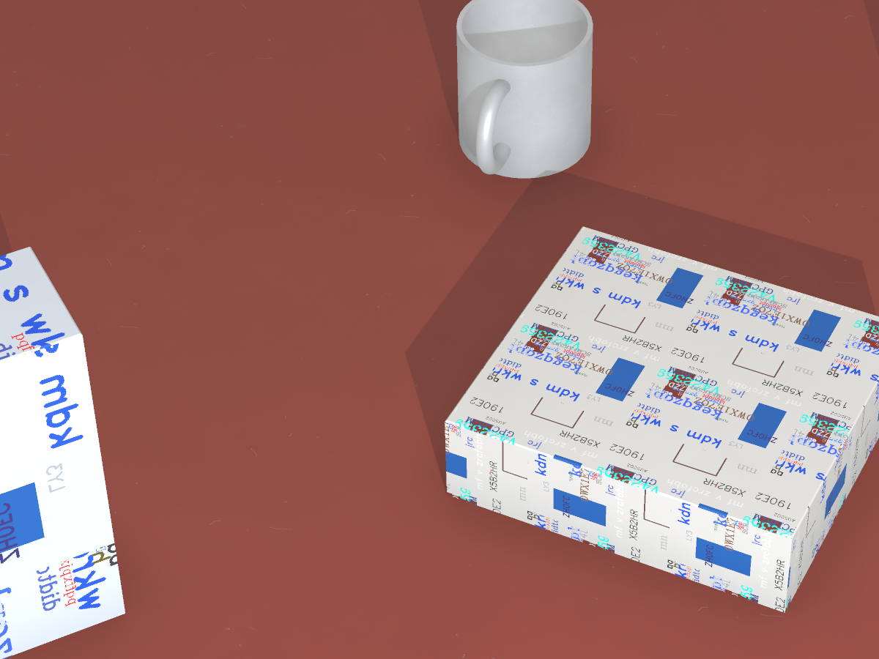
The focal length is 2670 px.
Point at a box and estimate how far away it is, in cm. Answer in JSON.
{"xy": [673, 417], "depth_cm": 136.6}
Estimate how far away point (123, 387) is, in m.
1.471
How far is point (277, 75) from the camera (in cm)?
167.6
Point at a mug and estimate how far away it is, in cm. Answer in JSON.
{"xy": [524, 98], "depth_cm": 155.6}
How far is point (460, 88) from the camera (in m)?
1.588
